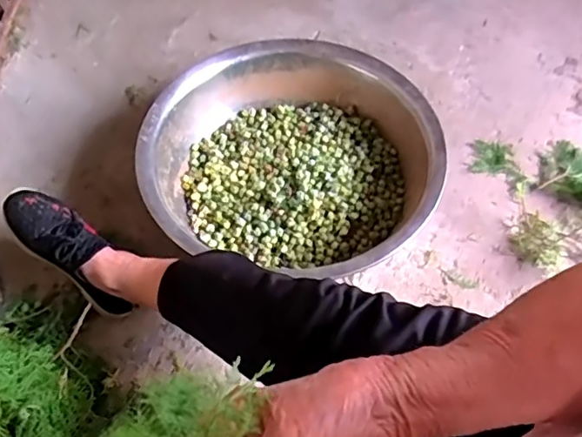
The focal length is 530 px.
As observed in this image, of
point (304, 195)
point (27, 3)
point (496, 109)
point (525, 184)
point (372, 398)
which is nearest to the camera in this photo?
point (372, 398)

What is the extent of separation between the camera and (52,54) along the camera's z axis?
1072mm

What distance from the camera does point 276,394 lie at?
0.28 m

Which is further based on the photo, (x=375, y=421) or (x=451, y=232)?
(x=451, y=232)

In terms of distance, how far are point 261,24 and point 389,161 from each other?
1.488 ft

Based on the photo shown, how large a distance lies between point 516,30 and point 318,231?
69.9 cm

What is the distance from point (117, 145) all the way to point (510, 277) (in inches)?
28.15

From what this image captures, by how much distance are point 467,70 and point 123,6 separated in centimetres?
74.4

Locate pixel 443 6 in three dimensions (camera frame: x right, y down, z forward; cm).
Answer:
(33.4, -46.5, 116.5)

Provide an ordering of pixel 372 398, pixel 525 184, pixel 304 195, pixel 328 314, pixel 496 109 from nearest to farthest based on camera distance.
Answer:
pixel 372 398 → pixel 328 314 → pixel 304 195 → pixel 525 184 → pixel 496 109

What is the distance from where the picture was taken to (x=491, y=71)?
106.3 centimetres

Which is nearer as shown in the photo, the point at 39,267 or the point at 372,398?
the point at 372,398

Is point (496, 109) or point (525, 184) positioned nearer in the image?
point (525, 184)

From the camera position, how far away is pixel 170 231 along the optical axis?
0.71m

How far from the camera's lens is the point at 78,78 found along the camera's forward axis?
3.434ft

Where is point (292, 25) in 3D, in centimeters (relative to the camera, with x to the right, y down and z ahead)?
(0.4, -40.9, 112.6)

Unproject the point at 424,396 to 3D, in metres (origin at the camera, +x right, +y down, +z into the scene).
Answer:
(0.072, 0.095, 0.284)

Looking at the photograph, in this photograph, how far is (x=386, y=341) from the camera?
1.501 ft

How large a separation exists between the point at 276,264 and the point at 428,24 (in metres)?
0.66

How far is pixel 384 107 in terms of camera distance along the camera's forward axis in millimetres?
880

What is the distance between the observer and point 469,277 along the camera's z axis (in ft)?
2.74

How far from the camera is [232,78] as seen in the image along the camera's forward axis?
901 millimetres

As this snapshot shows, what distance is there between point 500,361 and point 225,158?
662 mm
